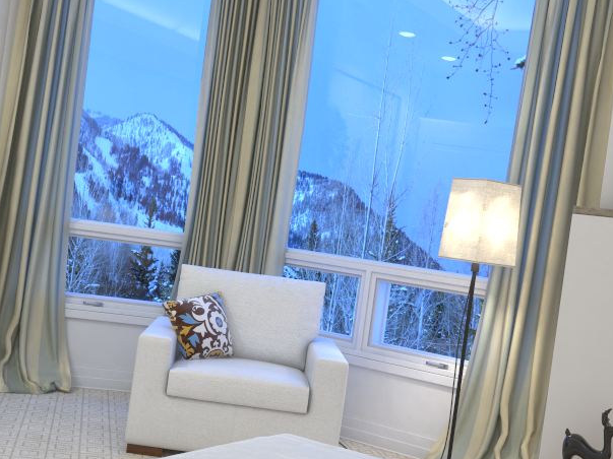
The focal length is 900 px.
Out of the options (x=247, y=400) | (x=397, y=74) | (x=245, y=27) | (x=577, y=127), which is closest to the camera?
(x=247, y=400)

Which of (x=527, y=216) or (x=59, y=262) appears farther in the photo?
(x=59, y=262)

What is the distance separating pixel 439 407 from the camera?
12.9ft

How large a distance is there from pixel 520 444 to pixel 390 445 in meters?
0.62

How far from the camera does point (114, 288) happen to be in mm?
4450

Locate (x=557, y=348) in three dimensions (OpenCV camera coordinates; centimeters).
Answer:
(87, 42, 320)

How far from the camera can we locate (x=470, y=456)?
3718mm

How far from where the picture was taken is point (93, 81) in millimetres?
4447

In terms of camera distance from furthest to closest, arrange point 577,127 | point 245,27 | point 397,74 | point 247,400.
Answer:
1. point 245,27
2. point 397,74
3. point 577,127
4. point 247,400

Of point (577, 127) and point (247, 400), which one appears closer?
point (247, 400)

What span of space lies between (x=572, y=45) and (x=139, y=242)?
2219mm

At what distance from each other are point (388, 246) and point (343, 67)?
91cm

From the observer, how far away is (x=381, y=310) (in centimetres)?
412

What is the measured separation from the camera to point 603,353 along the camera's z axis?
312cm

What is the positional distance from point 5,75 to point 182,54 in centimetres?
88

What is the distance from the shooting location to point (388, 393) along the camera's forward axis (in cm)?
405

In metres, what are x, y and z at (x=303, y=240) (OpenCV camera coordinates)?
(-0.02, 0.05, 4.43)

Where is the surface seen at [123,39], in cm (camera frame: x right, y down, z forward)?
(-92, -96, 448)

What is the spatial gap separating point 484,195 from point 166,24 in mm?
1995

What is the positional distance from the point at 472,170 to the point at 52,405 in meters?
2.13

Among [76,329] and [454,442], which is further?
[76,329]

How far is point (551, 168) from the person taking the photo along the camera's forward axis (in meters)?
3.68

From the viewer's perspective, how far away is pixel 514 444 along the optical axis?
3.65 meters
